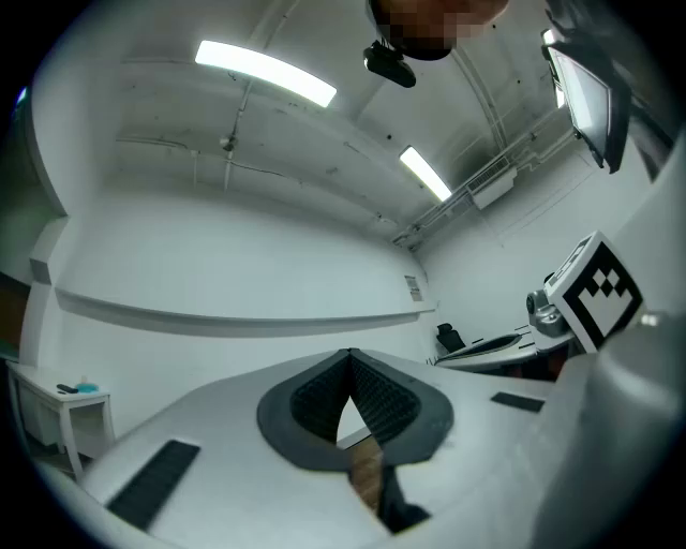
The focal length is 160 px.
Find the distance between the point at <247, 270> and the camera. Roughly is fine.
=> Roughly 1.3 meters.
How far does the point at <480, 204> lie from the point of view of this shot? Roughly is fine.
=> Around 2.1 meters.
The point at <480, 204> to the point at <421, 321>, how far? Roughly is fine.
=> approx 2.3 meters
